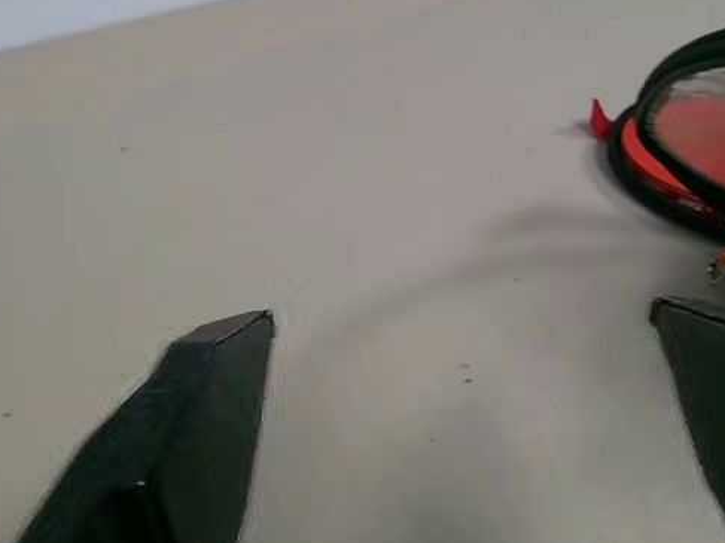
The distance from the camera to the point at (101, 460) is 6 centimeters.
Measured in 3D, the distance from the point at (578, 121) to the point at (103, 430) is 33 centimeters.
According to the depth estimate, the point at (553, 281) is 23 centimeters from the camera.
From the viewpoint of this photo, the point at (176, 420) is 7 centimeters away.
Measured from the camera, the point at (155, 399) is 7 centimeters away.
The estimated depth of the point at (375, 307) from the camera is 22 centimeters.
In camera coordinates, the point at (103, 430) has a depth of 7 centimeters.
